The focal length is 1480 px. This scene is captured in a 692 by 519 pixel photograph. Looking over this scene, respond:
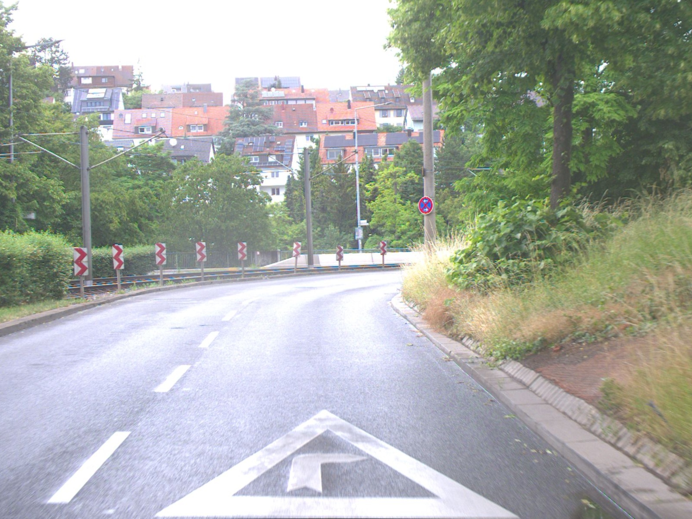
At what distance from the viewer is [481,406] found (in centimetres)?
1382

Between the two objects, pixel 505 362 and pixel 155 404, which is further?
pixel 505 362

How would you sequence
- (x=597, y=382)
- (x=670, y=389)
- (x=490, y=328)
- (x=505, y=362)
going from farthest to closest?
(x=490, y=328) > (x=505, y=362) > (x=597, y=382) > (x=670, y=389)

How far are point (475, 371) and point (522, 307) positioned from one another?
3.69ft

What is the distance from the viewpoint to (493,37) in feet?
67.8

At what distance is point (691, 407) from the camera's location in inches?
377

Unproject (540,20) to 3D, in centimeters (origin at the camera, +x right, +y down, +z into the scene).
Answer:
(264, -322, 2015)

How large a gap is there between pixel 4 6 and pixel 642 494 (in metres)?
69.3

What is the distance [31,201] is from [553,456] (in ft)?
205

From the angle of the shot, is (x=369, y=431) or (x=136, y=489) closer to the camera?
(x=136, y=489)

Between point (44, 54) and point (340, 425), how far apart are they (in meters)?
67.1

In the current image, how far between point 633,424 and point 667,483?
1.75 meters

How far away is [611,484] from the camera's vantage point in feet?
29.4

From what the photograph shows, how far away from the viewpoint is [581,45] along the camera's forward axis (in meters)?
20.0

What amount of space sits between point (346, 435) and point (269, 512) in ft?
11.4

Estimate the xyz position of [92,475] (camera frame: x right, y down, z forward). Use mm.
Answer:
(-1675, 1412, 9762)

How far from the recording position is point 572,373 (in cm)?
1396

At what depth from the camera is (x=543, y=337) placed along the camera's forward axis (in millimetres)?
15557

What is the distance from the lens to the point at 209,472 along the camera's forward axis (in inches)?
391

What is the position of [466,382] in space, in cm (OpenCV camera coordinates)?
(131, 133, 1621)

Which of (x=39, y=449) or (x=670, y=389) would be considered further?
(x=39, y=449)

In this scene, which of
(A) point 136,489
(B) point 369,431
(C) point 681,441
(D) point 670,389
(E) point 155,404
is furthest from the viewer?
(E) point 155,404

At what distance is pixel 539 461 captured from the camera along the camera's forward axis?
10366mm
